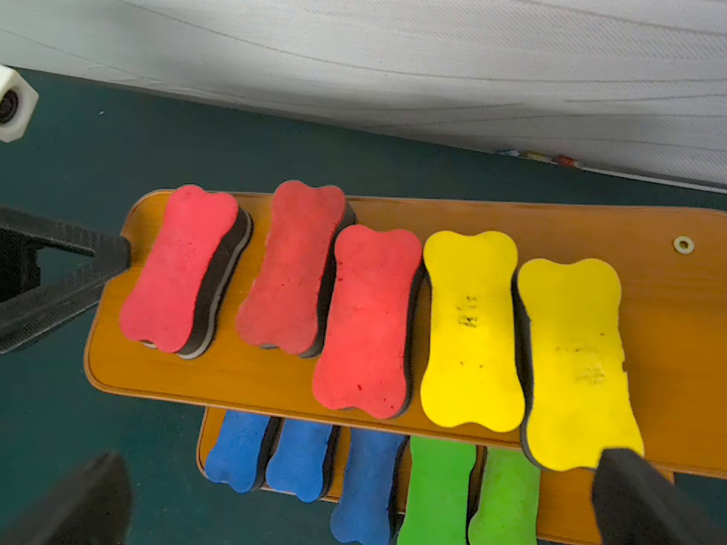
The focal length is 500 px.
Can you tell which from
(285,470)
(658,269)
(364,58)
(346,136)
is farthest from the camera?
(346,136)

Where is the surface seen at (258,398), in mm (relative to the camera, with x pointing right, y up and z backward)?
(-46, -50, -222)

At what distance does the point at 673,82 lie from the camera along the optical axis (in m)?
0.31

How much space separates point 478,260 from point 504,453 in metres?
0.15

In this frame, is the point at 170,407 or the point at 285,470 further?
the point at 170,407

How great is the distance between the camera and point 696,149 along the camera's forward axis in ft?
1.17

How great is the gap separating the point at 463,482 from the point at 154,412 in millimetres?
225

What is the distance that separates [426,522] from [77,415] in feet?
0.88

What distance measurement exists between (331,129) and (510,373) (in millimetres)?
303

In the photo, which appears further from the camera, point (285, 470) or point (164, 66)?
point (164, 66)

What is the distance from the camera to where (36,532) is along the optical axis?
7.5 cm

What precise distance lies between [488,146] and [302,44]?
0.572 ft

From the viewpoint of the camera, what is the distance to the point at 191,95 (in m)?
0.47

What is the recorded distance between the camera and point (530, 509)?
0.983 feet

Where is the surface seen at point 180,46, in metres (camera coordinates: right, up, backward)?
(-0.160, 0.184, -0.406)

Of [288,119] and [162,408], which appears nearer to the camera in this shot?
[162,408]

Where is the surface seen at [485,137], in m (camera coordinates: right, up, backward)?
(0.101, 0.107, -0.412)

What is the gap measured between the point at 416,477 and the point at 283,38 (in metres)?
0.30

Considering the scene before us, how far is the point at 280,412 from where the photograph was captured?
8.66 inches

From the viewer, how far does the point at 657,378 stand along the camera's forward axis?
0.633ft

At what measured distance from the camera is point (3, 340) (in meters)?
0.23

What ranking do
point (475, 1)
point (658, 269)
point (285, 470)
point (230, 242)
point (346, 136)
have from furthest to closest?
point (346, 136) → point (285, 470) → point (475, 1) → point (230, 242) → point (658, 269)

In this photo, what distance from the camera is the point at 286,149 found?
1.427 feet
